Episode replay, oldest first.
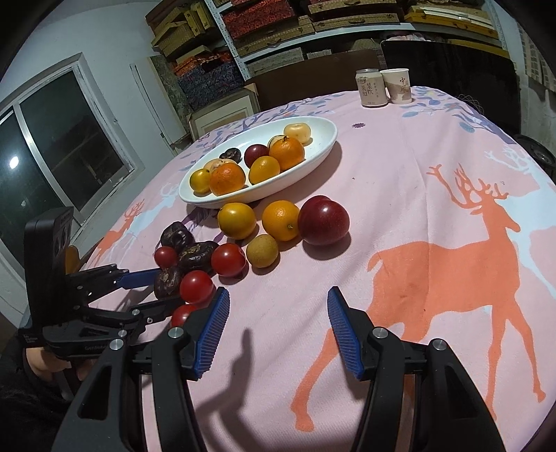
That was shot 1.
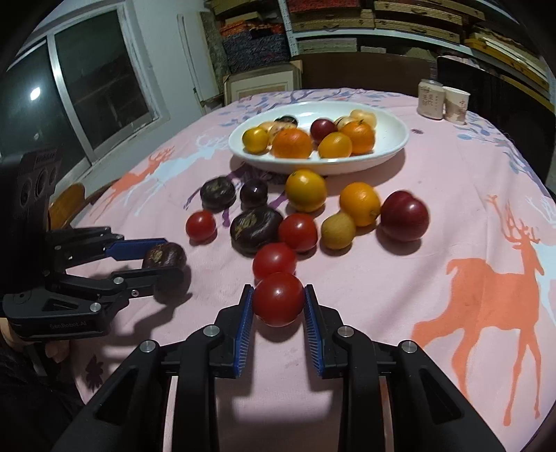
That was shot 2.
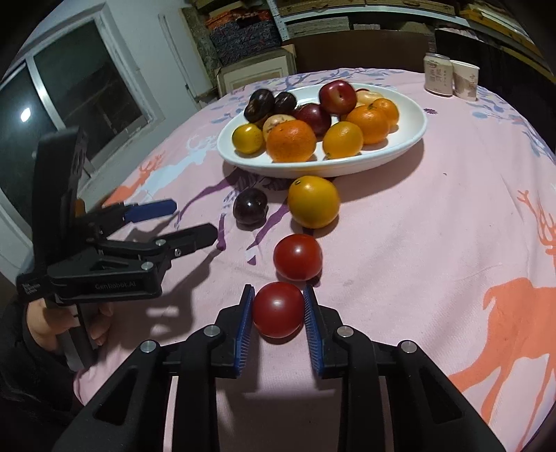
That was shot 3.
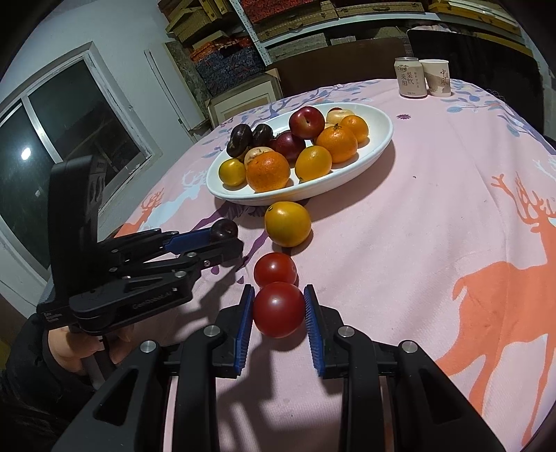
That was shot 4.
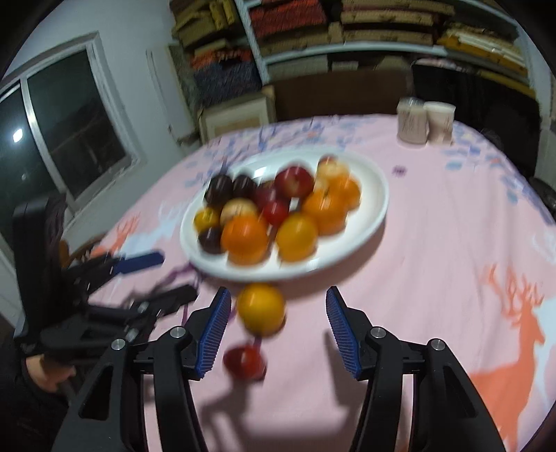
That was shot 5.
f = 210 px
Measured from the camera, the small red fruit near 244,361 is 0.126 m away.
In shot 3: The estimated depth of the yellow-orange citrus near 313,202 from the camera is 0.139 m.
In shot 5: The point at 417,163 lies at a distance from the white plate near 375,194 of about 0.164 m.
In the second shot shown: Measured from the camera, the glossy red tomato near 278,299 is 0.105 m away.
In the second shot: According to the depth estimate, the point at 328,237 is 0.156 m from the camera.
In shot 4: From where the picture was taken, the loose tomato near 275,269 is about 0.143 m away.
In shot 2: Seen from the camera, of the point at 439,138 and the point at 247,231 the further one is the point at 439,138.
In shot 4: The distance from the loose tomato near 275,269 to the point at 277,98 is 1.402 m.
